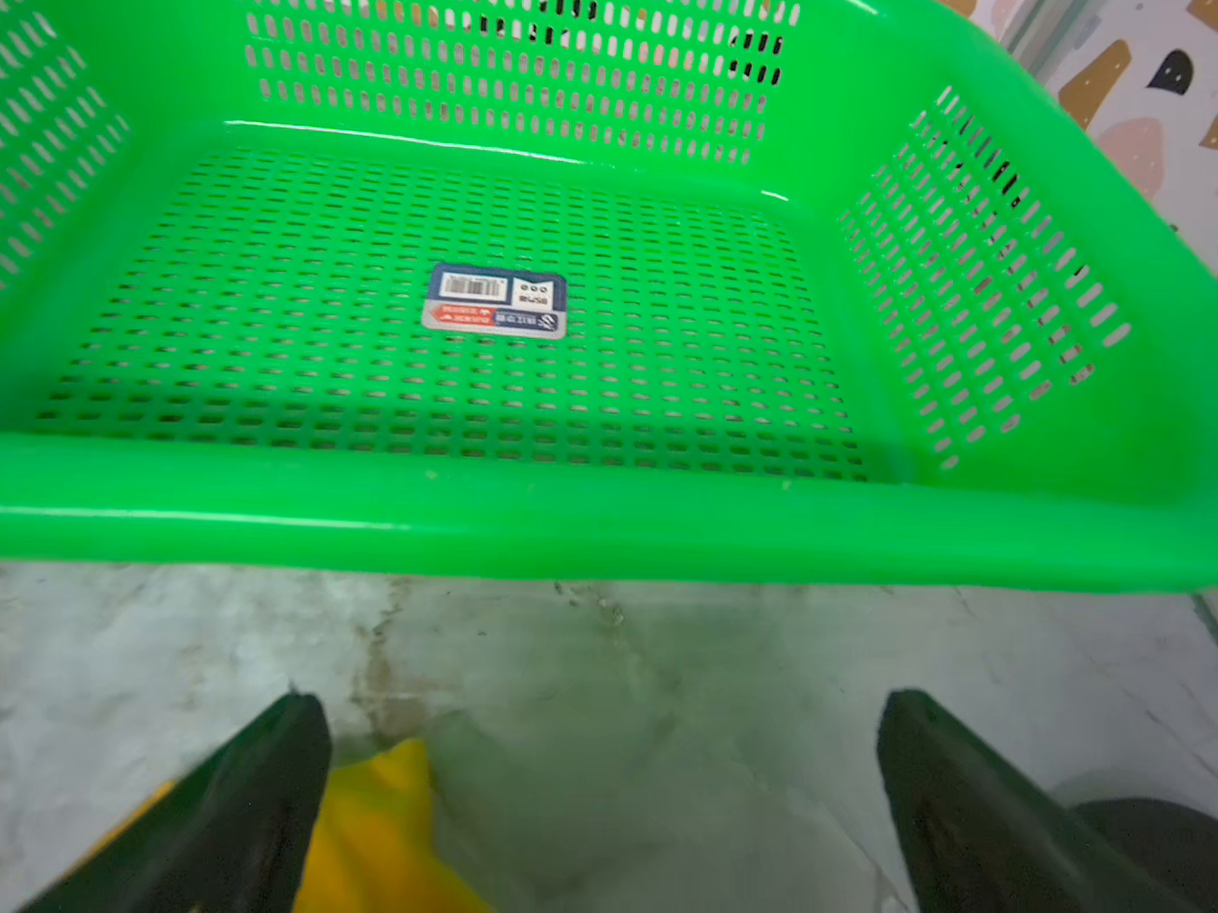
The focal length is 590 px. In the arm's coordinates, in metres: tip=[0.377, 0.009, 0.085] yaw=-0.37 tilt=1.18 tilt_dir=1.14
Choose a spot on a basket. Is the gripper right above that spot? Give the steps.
Basket: at (509, 510)
Going straight down, the gripper lands at: (568, 797)
Gap right in the picture ≈ -0.019 m
Gap up in the picture ≈ 0.018 m
Picture right, in the arm's axes = (cos(yaw), sin(yaw)) = (cos(-0.37), sin(-0.37)) = (0.932, -0.362)
Picture up, in the arm's axes = (-sin(yaw), cos(yaw)) = (0.362, 0.932)
Move = gap right * picture right + gap up * picture up = -0.019 * (0.932, -0.362) + 0.018 * (0.362, 0.932) = (-0.011, 0.024) m
New position = tip + move = (0.377, 0.009) + (-0.011, 0.024) = (0.366, 0.033) m
Length of the move = sqrt((-0.011)^2 + 0.024^2) = 0.026 m
Lined up (within 0.02 m)? 0.026 >= 0.02, so no
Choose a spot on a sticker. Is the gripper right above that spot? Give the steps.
Sticker: at (496, 299)
Going straight down, the gripper lands at: (568, 797)
Gap right in the picture ≈ -0.038 m
Gap up in the picture ≈ 0.155 m
Picture right, in the arm's axes = (cos(yaw), sin(yaw)) = (cos(-0.37), sin(-0.37)) = (0.932, -0.362)
Picture up, in the arm's axes = (-sin(yaw), cos(yaw)) = (0.362, 0.932)
Move = gap right * picture right + gap up * picture up = -0.038 * (0.932, -0.362) + 0.155 * (0.362, 0.932) = (0.021, 0.158) m
New position = tip + move = (0.377, 0.009) + (0.021, 0.158) = (0.398, 0.167) m
Length of the move = sqrt(0.021^2 + 0.158^2) = 0.159 m
Lined up (within 0.02 m)? 0.159 >= 0.02, so no
